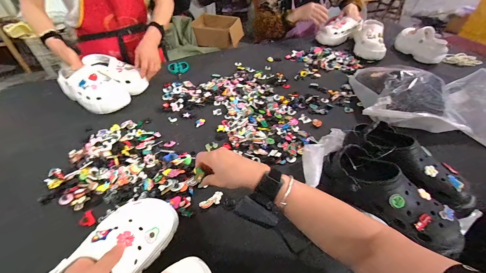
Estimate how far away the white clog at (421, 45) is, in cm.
106.6
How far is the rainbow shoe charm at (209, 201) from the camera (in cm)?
50.0
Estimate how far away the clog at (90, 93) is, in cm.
73.1
